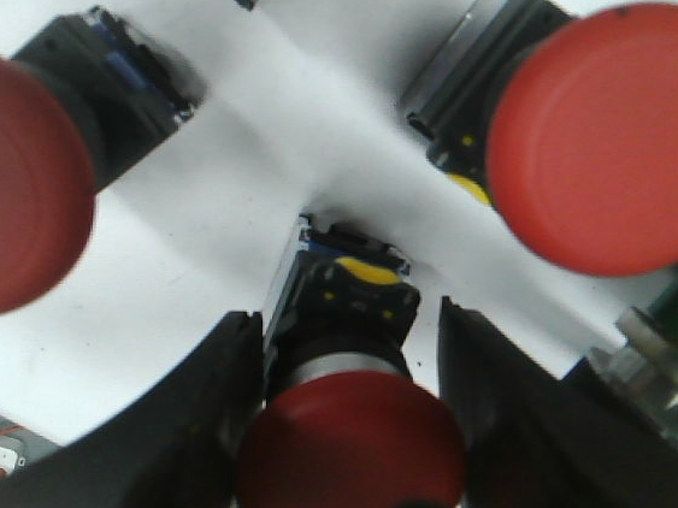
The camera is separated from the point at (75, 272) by 0.162 m.
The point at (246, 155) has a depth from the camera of 0.152 m.
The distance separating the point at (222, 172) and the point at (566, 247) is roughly 0.096 m.
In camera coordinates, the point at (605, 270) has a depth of 0.086 m.
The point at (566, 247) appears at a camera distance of 0.084 m.
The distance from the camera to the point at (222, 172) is 0.154 m.
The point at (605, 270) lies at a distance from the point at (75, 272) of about 0.134 m.
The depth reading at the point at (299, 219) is 0.155 m.
